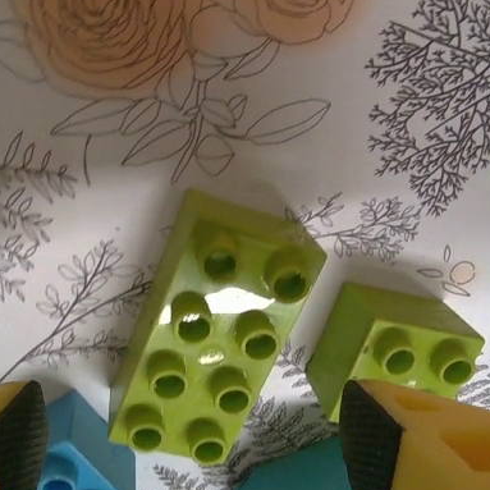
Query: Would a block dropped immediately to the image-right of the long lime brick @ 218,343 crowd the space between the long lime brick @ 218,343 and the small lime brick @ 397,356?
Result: yes
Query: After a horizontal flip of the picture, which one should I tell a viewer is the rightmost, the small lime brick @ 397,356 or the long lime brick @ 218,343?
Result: the long lime brick
